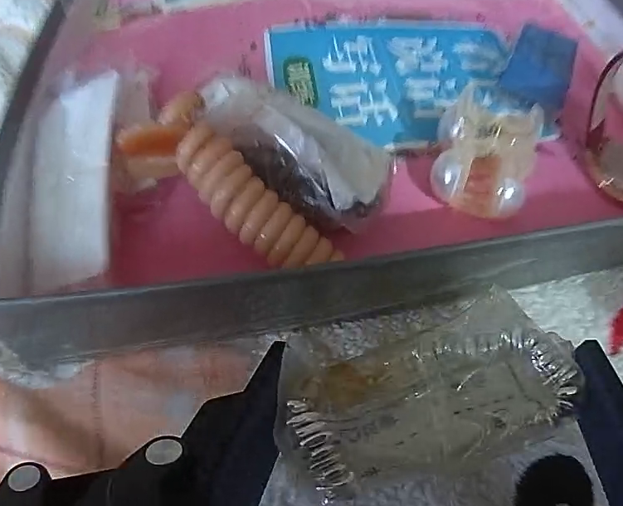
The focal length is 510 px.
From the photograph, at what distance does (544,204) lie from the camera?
0.592 feet

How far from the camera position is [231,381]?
0.146 meters

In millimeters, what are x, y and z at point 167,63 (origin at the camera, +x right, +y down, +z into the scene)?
(-70, -85, 220)

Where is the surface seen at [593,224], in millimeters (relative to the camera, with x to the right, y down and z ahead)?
(81, -8, 131)

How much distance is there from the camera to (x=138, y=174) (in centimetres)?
15.3

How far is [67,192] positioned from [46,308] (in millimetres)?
43

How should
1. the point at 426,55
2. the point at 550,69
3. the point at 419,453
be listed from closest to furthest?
the point at 419,453
the point at 550,69
the point at 426,55

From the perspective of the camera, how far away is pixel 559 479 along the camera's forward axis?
126 millimetres

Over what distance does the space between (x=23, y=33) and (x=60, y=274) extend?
0.181m

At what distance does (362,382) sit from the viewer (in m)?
0.114

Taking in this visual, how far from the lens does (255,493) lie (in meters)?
0.090

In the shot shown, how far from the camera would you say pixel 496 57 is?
0.744 feet

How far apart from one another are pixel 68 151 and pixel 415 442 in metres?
0.133

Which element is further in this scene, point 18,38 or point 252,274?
point 18,38

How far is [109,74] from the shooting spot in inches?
6.31

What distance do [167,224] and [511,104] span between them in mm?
151

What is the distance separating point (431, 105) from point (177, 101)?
10.7cm

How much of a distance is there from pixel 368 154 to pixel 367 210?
1.9 cm

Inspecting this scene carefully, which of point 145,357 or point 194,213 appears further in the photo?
point 194,213

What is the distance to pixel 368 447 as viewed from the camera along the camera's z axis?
10.0 cm

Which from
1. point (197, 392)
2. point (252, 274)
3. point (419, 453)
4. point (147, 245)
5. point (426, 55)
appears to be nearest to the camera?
point (419, 453)

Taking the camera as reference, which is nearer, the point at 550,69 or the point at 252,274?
the point at 252,274

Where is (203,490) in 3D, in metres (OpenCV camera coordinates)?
(-0.019, 0.038, 0.075)
